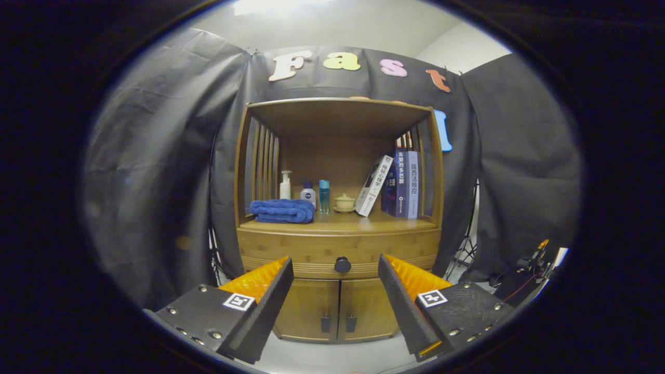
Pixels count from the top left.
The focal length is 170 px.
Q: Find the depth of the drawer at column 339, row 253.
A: Maybe 15.0 in.
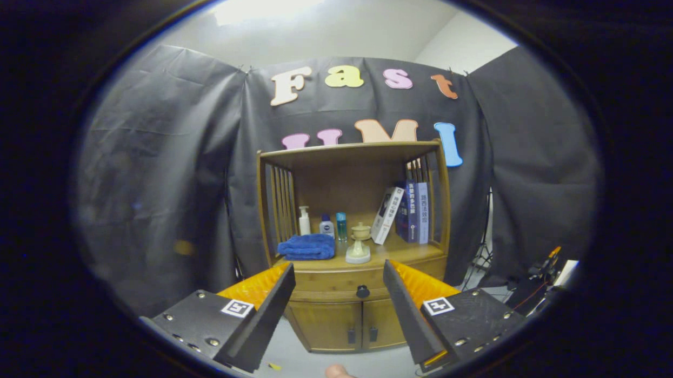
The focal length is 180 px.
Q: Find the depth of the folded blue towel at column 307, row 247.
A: Maybe 20.3 in.
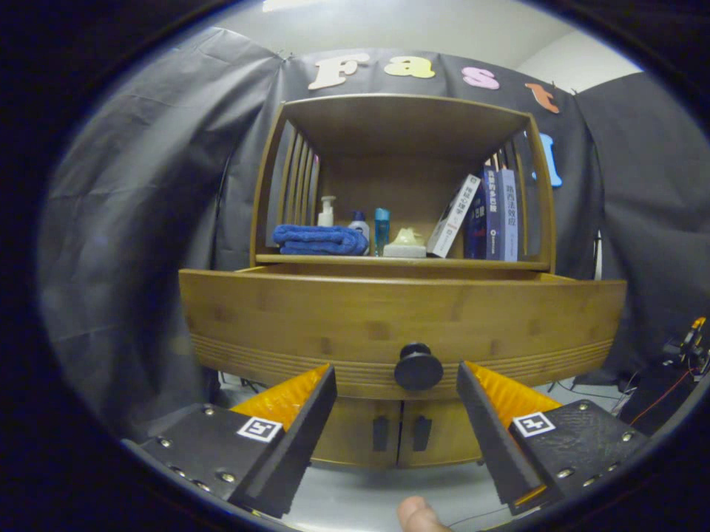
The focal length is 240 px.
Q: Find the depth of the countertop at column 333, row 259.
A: Maybe 15.1 in.
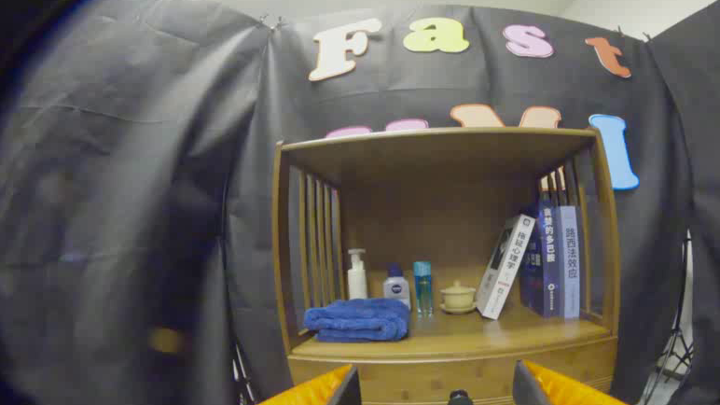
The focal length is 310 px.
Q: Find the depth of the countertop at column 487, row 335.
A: Maybe 17.0 in.
